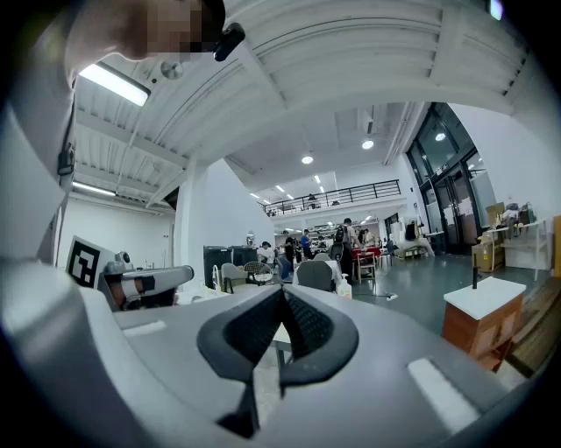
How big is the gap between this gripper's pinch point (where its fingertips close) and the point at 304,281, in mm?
1641

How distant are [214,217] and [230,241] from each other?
72.5cm

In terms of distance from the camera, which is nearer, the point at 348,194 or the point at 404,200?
the point at 404,200

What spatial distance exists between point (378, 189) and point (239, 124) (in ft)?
22.293

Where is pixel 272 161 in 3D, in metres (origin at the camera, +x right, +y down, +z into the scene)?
(-0.641, -3.264, 6.972)

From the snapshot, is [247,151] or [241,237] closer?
[241,237]

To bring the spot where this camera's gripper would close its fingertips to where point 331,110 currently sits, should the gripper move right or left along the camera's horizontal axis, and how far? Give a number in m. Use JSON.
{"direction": "right", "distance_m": 0.521}

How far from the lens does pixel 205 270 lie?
1.873 m

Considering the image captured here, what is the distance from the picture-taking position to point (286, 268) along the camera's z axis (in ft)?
7.511

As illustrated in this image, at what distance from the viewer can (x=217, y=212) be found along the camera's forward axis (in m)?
2.870

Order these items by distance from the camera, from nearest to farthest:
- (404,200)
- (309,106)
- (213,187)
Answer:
(309,106)
(213,187)
(404,200)

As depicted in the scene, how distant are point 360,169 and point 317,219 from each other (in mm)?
3690

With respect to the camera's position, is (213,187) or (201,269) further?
(213,187)

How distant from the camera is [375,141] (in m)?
5.036

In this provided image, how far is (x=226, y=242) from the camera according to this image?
2.990 meters

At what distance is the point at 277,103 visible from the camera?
1.135 metres

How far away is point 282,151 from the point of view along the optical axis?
6.262 m

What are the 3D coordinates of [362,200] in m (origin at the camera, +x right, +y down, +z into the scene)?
(3.725, -0.911, 5.693)

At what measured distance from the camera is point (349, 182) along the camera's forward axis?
6.671 meters

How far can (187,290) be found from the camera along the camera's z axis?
4.396ft

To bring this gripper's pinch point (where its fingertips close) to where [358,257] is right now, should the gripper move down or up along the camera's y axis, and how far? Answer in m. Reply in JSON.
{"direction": "down", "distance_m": 0.779}

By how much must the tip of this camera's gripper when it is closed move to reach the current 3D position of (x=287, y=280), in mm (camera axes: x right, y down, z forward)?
(79, 974, 2015)

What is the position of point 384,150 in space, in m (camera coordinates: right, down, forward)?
(5.210, -3.634, 5.395)

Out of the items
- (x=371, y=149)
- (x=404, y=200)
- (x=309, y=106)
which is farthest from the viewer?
(x=371, y=149)

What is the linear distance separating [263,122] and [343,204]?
5.735 metres

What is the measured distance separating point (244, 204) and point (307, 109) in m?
3.206

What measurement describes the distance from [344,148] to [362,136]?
109.3 cm
